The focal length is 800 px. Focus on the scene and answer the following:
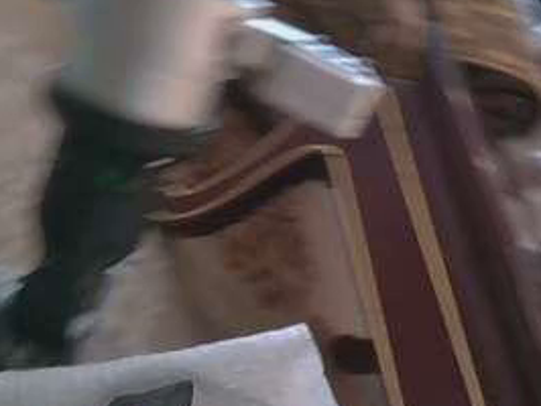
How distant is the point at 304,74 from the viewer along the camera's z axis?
1.014ft

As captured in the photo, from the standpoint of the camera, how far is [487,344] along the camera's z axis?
88.8cm

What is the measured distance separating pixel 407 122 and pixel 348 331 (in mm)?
943

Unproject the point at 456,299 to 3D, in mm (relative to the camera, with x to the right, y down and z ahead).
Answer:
(222, 115, 933)

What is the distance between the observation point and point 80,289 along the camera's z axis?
0.328m

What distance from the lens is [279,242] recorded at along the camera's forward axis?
173.6 cm

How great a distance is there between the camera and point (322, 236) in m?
2.037

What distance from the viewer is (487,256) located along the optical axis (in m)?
0.929

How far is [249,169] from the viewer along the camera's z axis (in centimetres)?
119.5

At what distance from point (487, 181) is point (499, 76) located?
91.6cm

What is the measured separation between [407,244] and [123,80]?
74.5cm

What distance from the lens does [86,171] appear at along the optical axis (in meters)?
0.317

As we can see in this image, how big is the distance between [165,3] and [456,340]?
2.335 feet

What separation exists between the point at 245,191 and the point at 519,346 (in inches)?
19.11

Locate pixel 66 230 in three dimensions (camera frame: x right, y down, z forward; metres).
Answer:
(-0.080, 0.011, 0.324)

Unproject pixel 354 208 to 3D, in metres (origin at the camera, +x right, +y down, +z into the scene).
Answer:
(0.114, 0.007, 1.065)

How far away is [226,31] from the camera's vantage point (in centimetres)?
30.3
